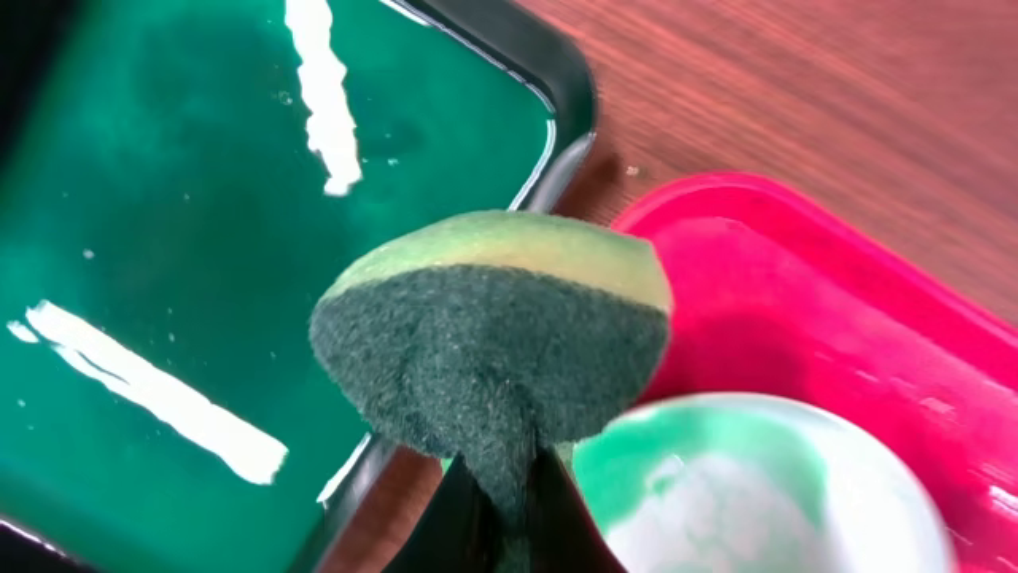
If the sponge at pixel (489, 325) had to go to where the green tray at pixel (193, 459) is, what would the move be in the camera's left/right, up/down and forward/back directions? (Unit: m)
0.122 to the left / 0.062 down / 0.130 forward
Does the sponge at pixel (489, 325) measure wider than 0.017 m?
yep
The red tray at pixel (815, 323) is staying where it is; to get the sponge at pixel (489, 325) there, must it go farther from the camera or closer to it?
farther
